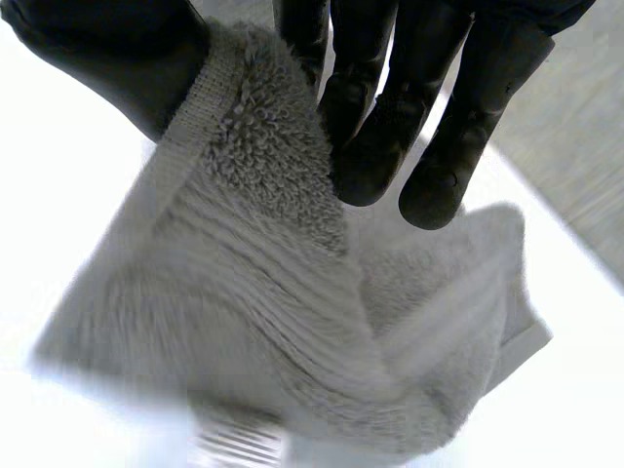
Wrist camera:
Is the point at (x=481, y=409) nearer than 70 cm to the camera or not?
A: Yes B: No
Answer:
A
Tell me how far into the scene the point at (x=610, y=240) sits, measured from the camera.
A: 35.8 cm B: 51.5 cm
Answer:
B
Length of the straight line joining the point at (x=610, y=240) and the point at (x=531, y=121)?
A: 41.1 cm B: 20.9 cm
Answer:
B
